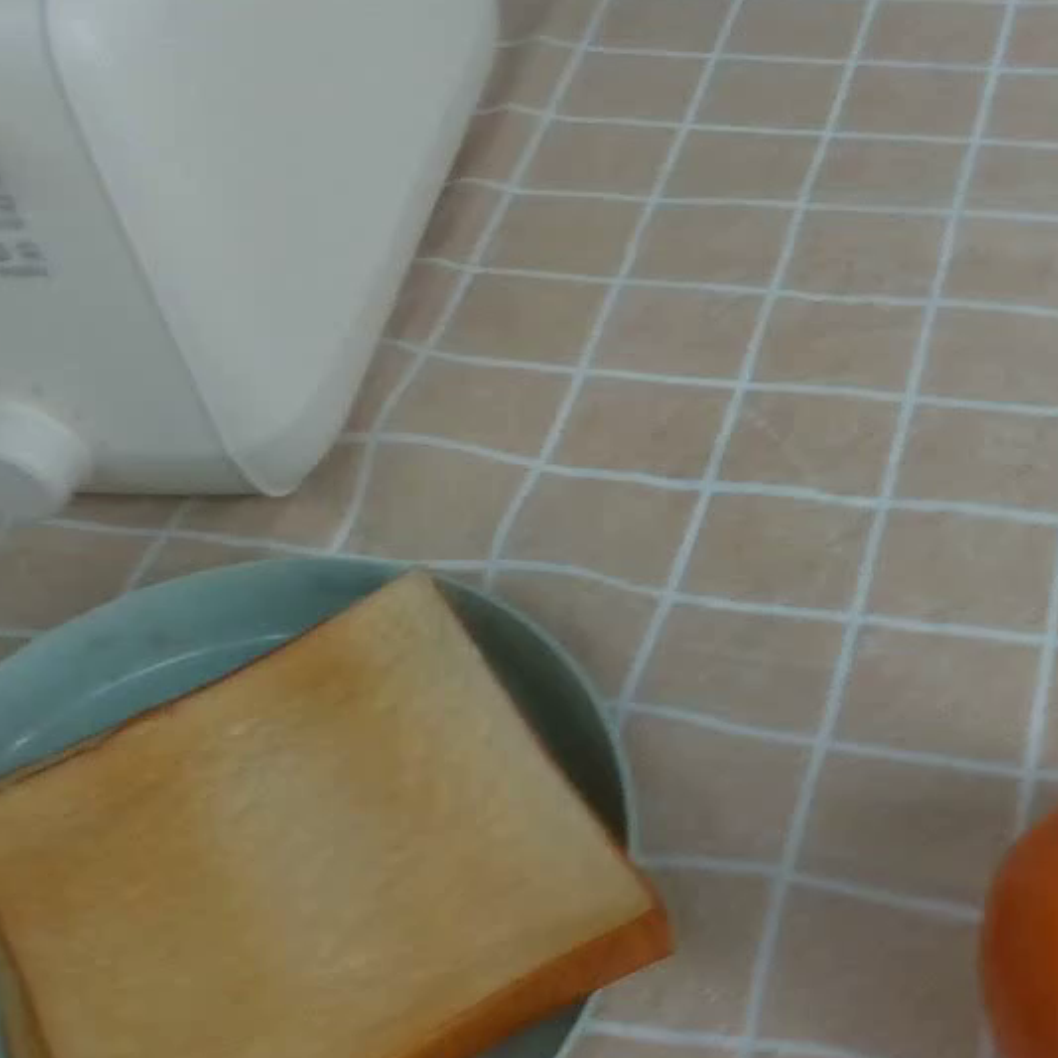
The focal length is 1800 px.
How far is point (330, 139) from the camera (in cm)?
46.4
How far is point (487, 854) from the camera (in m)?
0.36
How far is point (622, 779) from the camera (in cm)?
39.4
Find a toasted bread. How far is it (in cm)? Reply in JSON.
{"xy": [310, 886], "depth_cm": 36.4}
